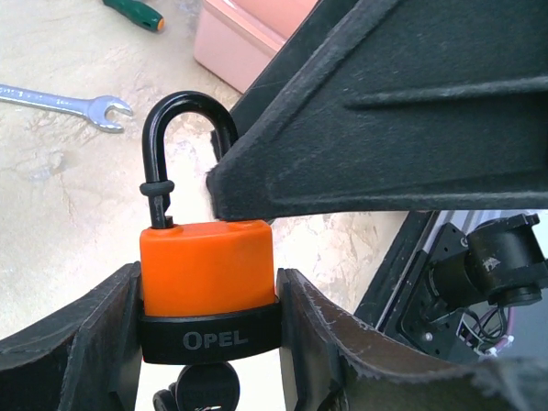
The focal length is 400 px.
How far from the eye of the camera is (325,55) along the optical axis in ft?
0.272

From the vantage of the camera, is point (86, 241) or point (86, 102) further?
point (86, 102)

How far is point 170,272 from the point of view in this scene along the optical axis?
115mm

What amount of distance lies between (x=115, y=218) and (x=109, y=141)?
0.314 ft

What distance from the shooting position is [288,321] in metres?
0.121

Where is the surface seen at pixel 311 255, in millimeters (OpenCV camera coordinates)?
(44, 60, 482)

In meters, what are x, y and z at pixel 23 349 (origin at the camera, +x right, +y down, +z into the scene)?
(-0.046, 0.026, 0.067)

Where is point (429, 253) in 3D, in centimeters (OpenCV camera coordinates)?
(20.9, 6.6, 55.6)

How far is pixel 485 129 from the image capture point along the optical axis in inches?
3.51

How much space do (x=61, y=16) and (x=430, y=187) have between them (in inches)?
21.65

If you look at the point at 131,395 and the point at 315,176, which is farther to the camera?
the point at 131,395

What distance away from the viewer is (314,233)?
499 millimetres

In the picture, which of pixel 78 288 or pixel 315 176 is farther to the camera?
pixel 78 288

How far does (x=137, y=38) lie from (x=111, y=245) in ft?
0.979

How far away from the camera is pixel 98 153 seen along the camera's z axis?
420 millimetres

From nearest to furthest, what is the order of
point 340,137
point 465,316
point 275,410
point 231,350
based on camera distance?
point 340,137, point 231,350, point 275,410, point 465,316

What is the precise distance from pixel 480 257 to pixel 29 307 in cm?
45.1

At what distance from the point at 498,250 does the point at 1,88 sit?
55.4 centimetres

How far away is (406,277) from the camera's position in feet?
1.714

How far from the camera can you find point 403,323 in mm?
481

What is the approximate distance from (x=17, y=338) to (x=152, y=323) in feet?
0.141

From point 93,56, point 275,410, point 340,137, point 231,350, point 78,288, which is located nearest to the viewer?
point 340,137

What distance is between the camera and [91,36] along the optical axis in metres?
0.486
